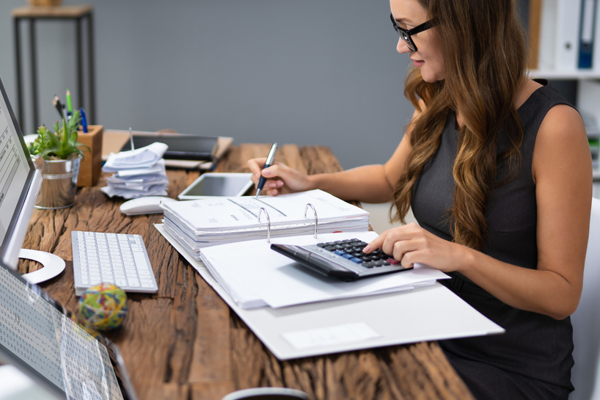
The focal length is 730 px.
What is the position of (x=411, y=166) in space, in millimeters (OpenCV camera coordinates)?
(230, -69, 1525)

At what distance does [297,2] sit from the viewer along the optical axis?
357 centimetres

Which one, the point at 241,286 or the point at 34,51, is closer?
the point at 241,286

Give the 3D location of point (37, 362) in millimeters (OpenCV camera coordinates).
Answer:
(-261, 161, 713)

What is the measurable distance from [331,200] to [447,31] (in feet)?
1.26

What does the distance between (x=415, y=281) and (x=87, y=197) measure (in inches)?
32.7

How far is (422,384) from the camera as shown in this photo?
2.70 feet

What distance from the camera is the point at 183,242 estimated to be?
49.9 inches

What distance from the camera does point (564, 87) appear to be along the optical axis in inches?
143

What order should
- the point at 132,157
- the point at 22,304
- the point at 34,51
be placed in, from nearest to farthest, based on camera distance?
the point at 22,304 < the point at 132,157 < the point at 34,51

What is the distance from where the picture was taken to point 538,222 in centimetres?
127

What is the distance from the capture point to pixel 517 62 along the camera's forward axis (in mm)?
1344

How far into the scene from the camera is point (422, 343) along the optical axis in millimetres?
912

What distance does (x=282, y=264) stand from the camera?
1.10m

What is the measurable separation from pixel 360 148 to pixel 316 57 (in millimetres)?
525

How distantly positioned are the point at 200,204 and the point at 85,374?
0.59m

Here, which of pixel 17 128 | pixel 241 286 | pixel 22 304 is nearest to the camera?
pixel 22 304

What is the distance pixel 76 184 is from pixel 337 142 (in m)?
2.34

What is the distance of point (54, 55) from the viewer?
3.53 meters

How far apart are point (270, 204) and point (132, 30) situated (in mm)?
2416

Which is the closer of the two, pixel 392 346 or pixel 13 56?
pixel 392 346

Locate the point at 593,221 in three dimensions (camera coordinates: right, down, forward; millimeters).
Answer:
(539, 38, 1388)

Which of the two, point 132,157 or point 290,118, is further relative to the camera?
point 290,118
